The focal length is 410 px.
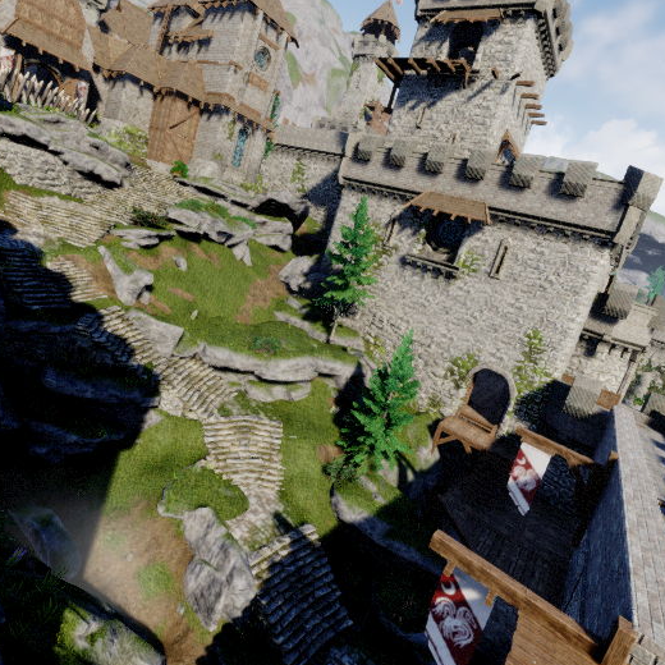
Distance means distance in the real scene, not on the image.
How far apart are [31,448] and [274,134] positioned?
117 ft

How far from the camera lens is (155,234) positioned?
86.3 feet

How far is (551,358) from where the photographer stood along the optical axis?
25681mm

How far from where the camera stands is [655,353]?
50730mm

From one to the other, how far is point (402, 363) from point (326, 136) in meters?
37.7

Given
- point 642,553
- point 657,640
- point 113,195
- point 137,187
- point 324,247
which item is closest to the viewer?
point 657,640

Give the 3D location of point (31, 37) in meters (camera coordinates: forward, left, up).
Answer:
(28.23, 21.86, 21.44)

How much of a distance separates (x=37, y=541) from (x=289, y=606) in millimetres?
9436

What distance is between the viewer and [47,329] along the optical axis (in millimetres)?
18238

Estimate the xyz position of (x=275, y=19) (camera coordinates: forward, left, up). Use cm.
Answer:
(3663, 537, 2954)

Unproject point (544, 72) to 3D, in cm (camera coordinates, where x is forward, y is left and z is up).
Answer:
(3604, -1941, 2393)

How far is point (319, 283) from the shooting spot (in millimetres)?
34472

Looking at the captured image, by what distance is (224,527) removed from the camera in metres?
16.5

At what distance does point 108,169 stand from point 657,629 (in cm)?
3436

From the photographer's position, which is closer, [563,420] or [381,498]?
[381,498]

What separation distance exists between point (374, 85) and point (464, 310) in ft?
204

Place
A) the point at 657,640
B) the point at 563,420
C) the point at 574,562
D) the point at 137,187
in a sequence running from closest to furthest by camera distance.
the point at 657,640, the point at 574,562, the point at 563,420, the point at 137,187

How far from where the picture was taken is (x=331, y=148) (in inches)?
1924

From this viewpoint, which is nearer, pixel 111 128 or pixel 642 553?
pixel 642 553

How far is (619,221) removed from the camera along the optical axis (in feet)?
75.4

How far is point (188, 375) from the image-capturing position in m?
23.5

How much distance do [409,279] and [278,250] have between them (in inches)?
604

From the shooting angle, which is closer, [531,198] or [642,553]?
[642,553]
